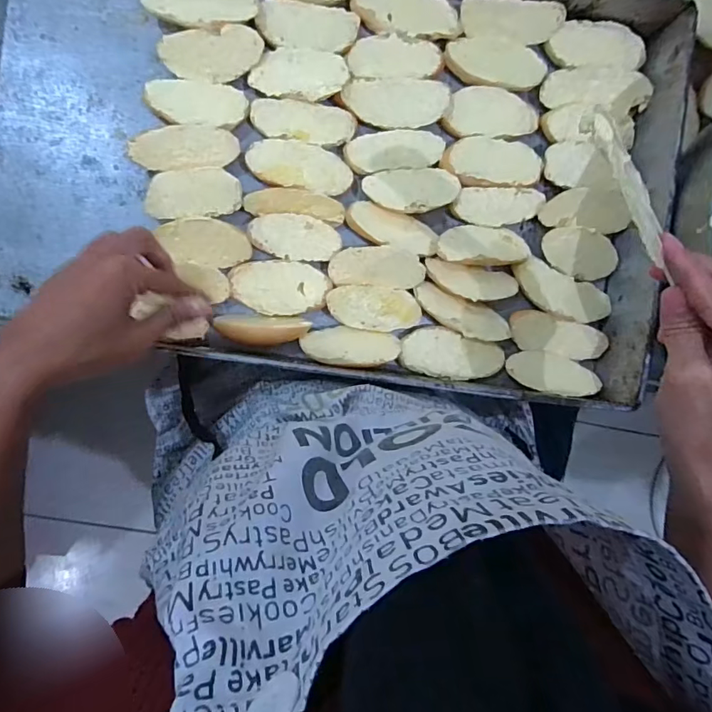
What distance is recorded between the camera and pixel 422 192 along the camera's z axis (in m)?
0.430

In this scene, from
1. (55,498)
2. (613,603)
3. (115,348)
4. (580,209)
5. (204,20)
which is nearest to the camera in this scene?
(613,603)

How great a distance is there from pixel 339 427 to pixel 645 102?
0.432 m

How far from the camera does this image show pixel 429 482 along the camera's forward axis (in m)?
0.193

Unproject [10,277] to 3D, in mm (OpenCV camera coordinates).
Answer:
(-300, -68, 414)

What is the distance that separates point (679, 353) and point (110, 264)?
13.57 inches

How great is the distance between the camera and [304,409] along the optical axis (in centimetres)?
37.0

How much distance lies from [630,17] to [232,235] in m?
0.407

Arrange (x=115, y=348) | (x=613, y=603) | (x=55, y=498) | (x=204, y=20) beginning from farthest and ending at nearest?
1. (x=55, y=498)
2. (x=204, y=20)
3. (x=115, y=348)
4. (x=613, y=603)

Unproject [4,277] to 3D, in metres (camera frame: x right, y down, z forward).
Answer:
(-0.305, -0.068, 0.413)

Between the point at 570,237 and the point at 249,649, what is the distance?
16.68 inches

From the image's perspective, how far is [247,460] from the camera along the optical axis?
0.264 meters

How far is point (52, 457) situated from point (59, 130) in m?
0.844

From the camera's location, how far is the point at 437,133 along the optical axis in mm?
448

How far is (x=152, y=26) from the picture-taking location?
410 mm

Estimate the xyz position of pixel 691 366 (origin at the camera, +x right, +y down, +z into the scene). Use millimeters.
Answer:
(190, 6, 276)

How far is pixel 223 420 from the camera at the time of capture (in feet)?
1.330

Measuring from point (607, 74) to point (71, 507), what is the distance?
1159 millimetres

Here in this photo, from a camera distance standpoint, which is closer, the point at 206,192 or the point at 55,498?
the point at 206,192

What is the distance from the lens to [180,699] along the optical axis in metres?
0.153

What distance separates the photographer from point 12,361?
0.260m

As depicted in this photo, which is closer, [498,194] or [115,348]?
[115,348]

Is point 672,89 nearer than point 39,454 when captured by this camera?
Yes
